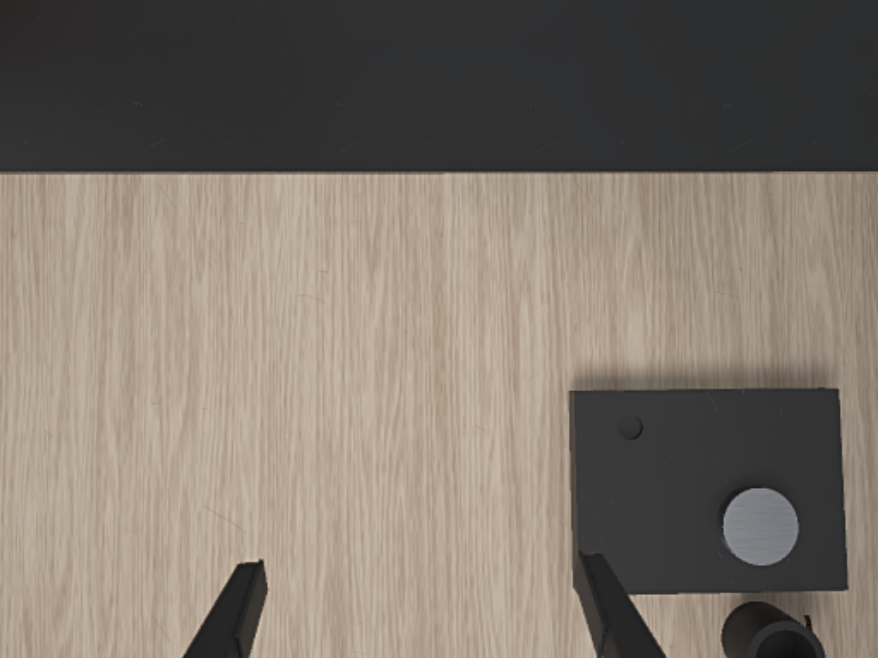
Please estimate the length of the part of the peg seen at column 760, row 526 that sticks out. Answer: About 0.7 cm.
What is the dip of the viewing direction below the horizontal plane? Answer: About 87°.
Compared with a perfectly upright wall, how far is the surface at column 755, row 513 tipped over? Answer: About 90°.
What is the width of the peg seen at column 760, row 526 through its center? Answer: About 4.0 cm.
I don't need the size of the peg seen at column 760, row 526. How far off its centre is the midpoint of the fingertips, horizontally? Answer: About 18.3 cm.
